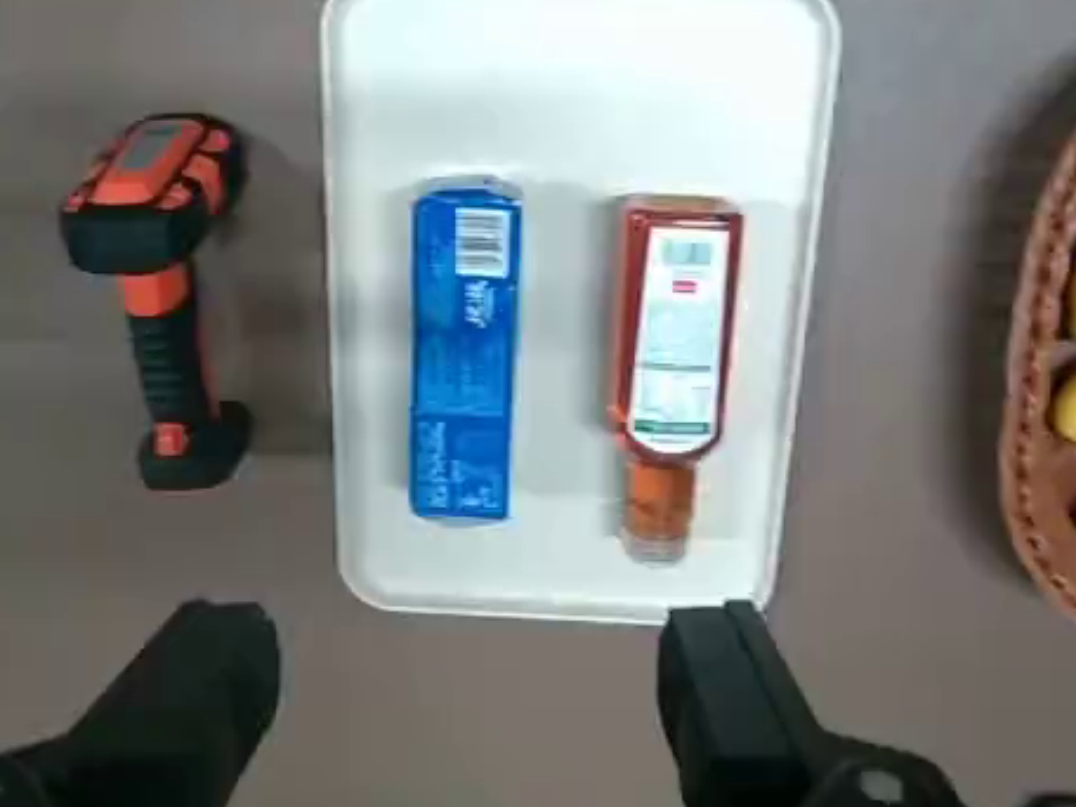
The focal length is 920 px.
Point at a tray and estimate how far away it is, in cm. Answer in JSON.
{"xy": [579, 36], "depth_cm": 47.4}
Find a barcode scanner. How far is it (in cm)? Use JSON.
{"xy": [161, 303], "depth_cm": 45.3}
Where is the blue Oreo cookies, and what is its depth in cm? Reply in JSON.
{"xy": [463, 352], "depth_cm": 46.9}
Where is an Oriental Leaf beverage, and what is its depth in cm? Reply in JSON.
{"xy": [671, 352], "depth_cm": 45.9}
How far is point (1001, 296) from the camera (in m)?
0.502
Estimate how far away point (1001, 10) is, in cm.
45.9
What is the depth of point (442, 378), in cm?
47.4
